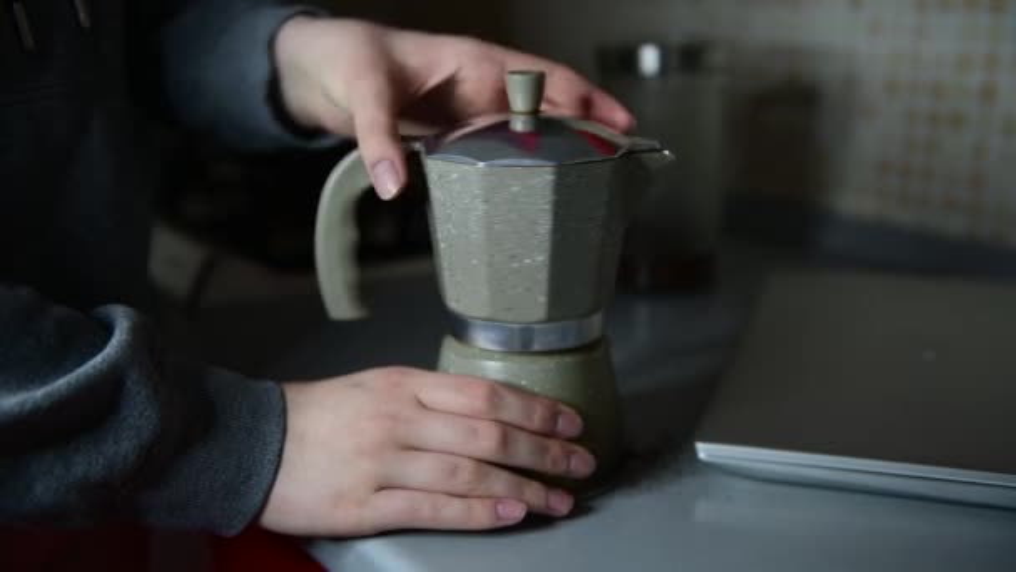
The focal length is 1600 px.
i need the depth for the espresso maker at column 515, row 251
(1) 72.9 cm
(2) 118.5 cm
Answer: 1
